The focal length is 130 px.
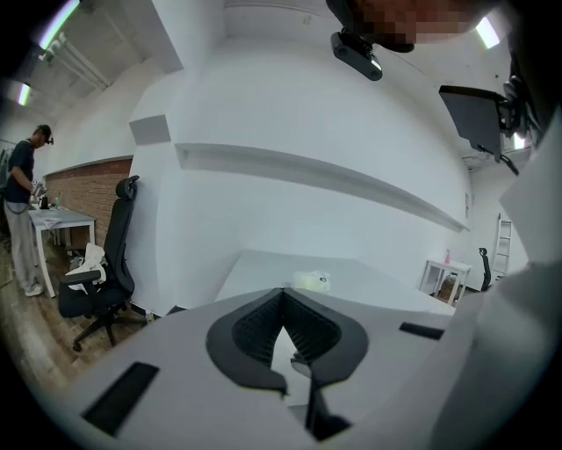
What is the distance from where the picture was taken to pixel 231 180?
996 millimetres

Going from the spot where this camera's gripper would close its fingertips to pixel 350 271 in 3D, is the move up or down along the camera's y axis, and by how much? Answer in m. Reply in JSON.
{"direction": "down", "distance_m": 0.273}

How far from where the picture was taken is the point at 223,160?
97.9 centimetres

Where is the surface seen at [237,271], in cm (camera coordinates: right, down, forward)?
(-22.2, 24.1, 63.4)

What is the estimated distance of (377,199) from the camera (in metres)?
1.160

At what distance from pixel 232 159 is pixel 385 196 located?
1.521m

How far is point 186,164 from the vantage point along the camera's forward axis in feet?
3.084

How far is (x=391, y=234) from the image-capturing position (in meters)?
1.200

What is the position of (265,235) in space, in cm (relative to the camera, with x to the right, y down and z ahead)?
(-12.5, 9.1, 104.5)

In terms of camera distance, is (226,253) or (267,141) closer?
(267,141)

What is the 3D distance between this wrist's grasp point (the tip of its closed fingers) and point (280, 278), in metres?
0.560

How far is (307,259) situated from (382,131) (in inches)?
56.87

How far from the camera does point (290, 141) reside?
0.871m

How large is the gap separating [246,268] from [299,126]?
106.0cm

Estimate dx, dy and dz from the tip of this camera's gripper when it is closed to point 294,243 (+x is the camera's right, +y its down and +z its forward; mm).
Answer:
(101, 113, 964)

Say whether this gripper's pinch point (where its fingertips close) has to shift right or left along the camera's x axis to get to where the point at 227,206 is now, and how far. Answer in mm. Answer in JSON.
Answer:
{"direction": "left", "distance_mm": 431}

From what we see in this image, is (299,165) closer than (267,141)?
No

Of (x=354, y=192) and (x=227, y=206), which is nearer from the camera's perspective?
(x=227, y=206)

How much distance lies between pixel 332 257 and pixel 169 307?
1547mm

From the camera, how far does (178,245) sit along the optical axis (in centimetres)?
96.2

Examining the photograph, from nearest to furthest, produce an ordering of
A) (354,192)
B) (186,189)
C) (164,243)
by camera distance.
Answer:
1. (164,243)
2. (186,189)
3. (354,192)

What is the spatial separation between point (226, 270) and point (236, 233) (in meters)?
0.326

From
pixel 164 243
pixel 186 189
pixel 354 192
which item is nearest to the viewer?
pixel 164 243

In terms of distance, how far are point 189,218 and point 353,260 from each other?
1467 millimetres

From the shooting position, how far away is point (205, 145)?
0.818 m

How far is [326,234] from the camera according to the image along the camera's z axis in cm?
110.4

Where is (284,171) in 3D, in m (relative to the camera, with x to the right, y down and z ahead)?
(0.030, -0.426, 1.043)
